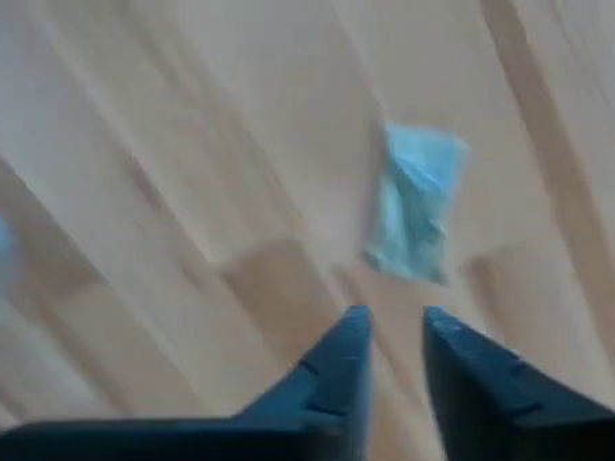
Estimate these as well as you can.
- State the distance between the gripper fingertips and the lone sachet. Report lengths in centimetres. Reply in plain English.
- 7.5 cm.
